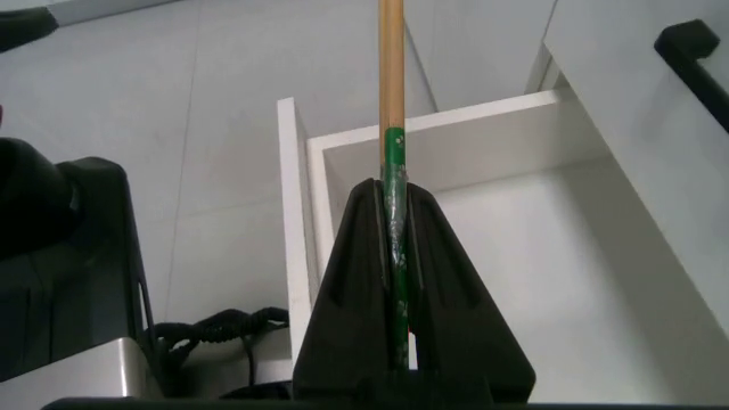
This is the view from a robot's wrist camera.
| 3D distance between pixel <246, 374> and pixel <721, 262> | 0.60 m |
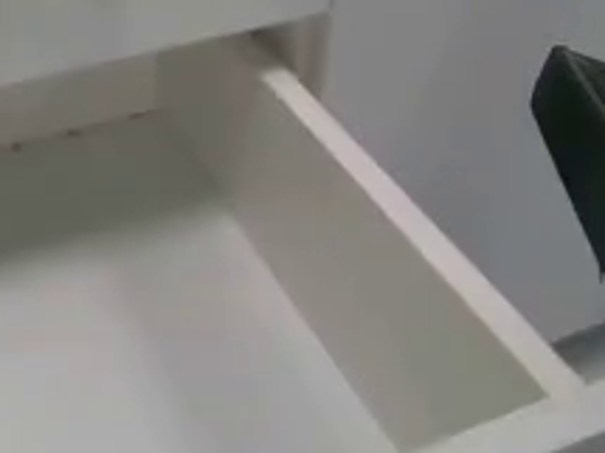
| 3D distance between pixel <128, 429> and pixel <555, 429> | 0.26 m |
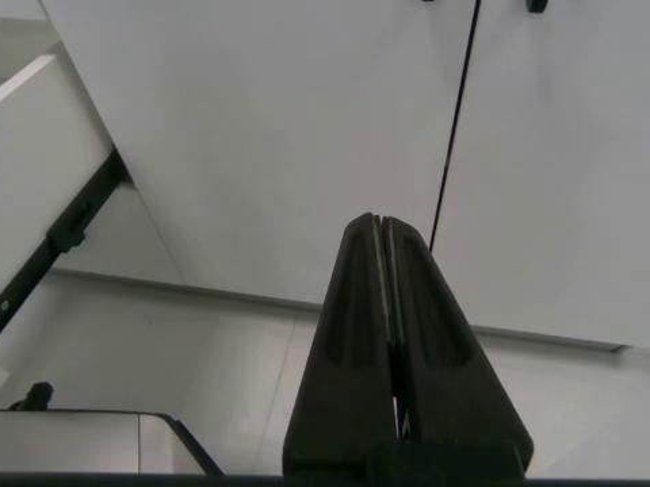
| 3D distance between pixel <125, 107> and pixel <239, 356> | 0.47 m |
